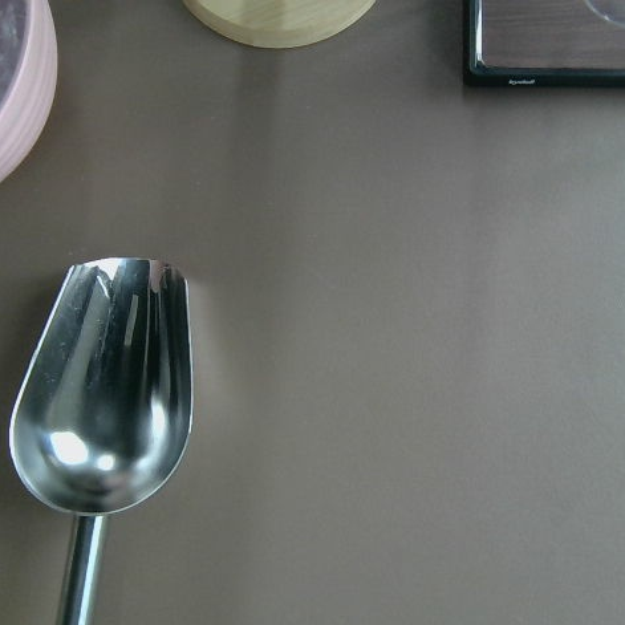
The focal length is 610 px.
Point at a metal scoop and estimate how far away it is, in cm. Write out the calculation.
Location: (101, 418)
Edges: (13, 411), (172, 472)
Apparent size = √((172 − 13)² + (472 − 411)²) = 170 px
Real size ≈ 9.5 cm
Distance = focal length × real size / apparent size = 610 × 9.5 / 170 = 34.1 cm
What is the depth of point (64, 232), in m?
0.383
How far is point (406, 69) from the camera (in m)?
0.390
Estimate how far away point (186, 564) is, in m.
0.371
